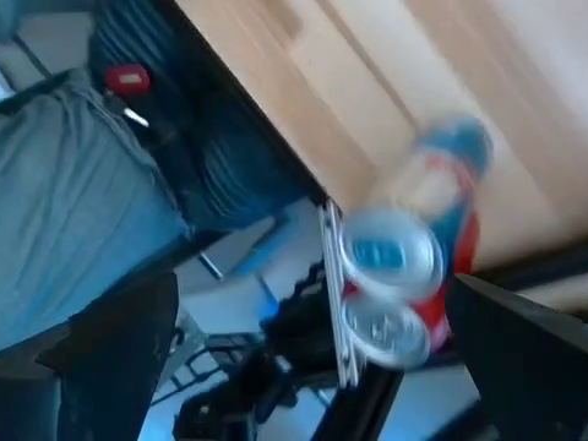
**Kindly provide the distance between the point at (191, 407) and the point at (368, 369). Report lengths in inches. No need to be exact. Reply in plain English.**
The distance separating the point at (191, 407) and the point at (368, 369) is roughly 11 in.

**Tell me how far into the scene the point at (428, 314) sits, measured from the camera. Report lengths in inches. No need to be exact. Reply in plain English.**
The camera is separated from the point at (428, 314) by 9 in.

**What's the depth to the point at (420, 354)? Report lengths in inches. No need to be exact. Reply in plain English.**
The camera sees the point at (420, 354) at a depth of 9 in.

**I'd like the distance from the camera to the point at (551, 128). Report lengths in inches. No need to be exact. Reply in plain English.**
The camera sees the point at (551, 128) at a depth of 10 in.

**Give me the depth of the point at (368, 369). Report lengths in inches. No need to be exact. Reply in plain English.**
The point at (368, 369) is at a depth of 12 in.

